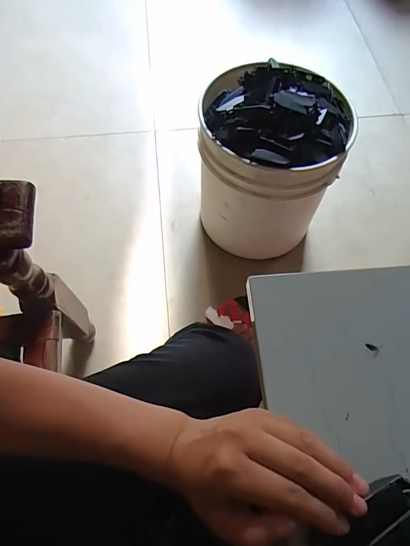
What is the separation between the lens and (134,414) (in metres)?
0.301

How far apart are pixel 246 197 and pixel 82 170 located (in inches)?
23.44

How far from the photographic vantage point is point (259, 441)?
0.237 m

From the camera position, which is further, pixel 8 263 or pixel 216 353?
pixel 8 263

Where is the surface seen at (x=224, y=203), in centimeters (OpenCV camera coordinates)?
(4.1, -14.9, 81.5)

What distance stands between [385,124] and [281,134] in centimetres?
77.9

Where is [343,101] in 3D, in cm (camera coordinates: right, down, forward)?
(28.1, -34.9, 77.3)

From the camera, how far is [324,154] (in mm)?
671

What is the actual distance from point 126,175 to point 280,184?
57.6cm

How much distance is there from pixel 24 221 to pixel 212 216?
556 millimetres

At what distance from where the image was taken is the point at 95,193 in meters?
1.109

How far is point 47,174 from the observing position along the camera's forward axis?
1.102 meters

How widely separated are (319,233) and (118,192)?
585mm

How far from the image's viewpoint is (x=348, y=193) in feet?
3.547

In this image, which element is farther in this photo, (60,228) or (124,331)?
(60,228)

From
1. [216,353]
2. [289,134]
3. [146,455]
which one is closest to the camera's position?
[146,455]

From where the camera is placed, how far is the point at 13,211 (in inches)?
15.96

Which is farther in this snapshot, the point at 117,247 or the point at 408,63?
the point at 408,63

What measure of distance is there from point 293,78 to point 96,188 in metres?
0.625

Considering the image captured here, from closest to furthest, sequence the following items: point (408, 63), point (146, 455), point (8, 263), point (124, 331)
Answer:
point (146, 455)
point (8, 263)
point (124, 331)
point (408, 63)

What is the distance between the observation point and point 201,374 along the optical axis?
395 mm

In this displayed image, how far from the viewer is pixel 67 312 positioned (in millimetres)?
647

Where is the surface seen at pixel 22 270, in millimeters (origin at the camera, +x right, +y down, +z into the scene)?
(-245, -4, 511)
